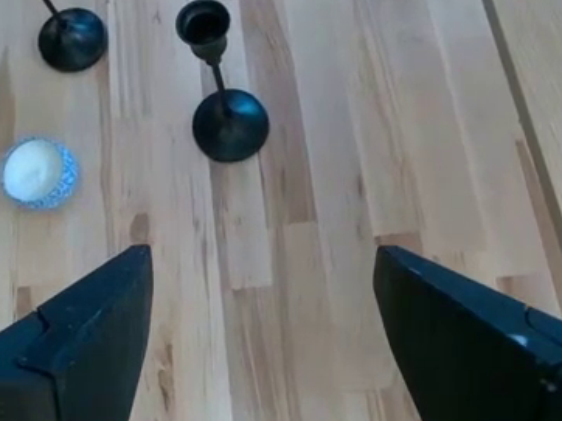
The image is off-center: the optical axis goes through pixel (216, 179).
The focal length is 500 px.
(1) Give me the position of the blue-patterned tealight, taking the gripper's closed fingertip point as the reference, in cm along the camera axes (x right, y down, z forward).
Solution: [-17.4, -3.2, 32.8]
